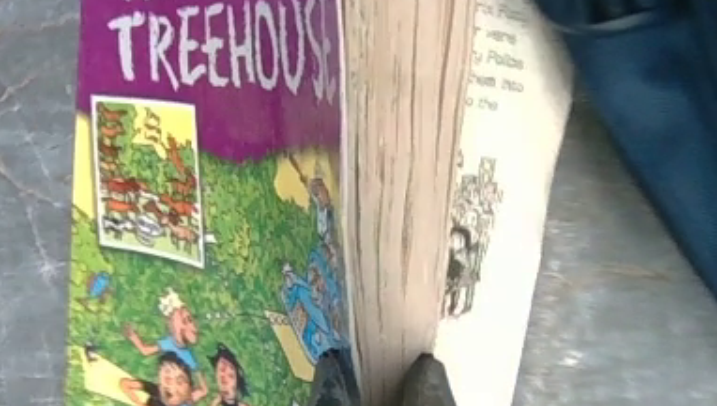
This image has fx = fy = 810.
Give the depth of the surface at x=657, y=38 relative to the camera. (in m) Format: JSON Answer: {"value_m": 0.217}
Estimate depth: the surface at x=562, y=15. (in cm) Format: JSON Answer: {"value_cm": 21.7}
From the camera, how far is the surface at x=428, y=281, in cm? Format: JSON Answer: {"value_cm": 13.7}
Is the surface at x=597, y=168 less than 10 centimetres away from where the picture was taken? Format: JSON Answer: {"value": false}
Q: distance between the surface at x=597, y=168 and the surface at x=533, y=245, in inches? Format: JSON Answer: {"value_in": 1.3}
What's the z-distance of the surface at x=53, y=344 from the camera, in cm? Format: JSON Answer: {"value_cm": 26.0}
